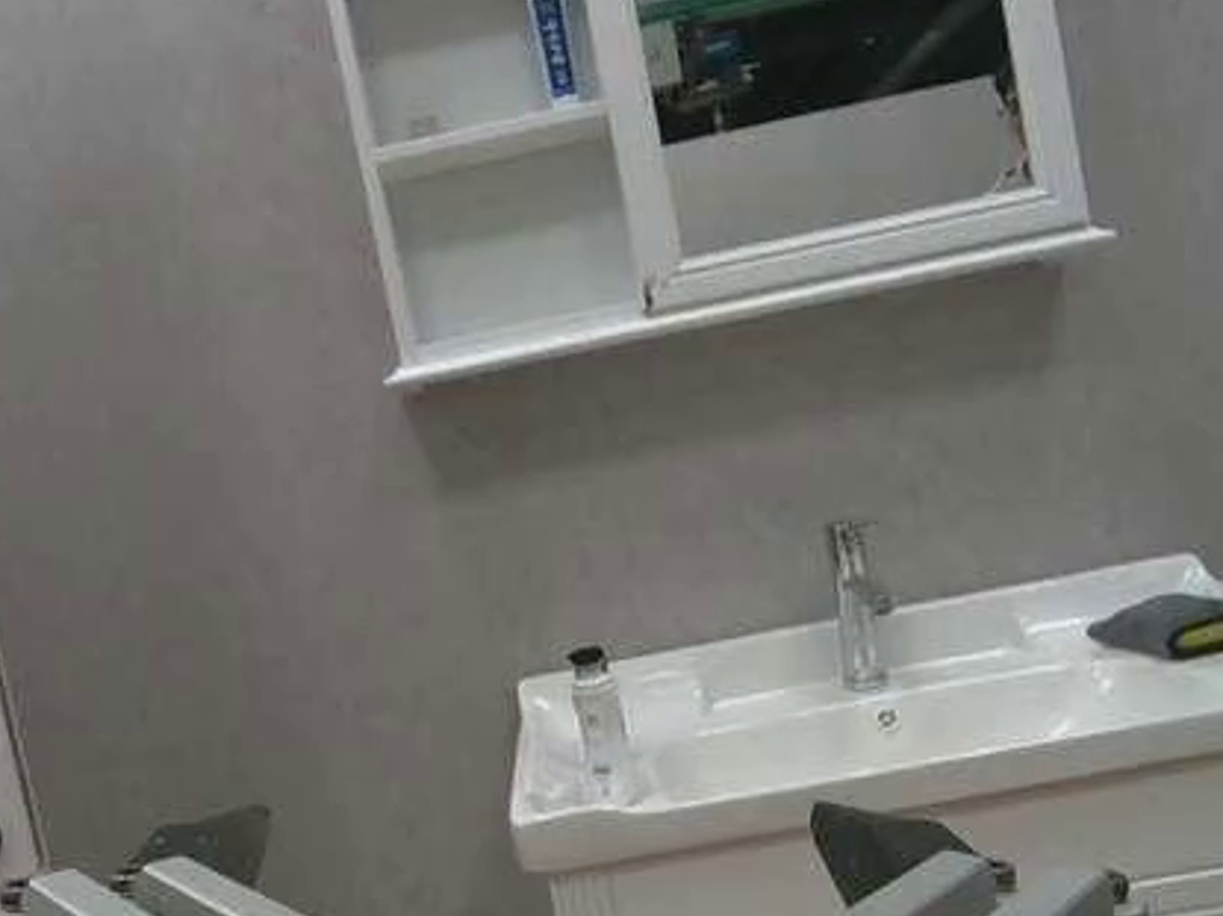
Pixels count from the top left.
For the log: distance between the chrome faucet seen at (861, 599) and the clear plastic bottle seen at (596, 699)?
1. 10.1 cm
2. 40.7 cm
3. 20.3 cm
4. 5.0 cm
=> 2
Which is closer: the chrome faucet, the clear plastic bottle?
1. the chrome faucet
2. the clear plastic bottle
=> 2
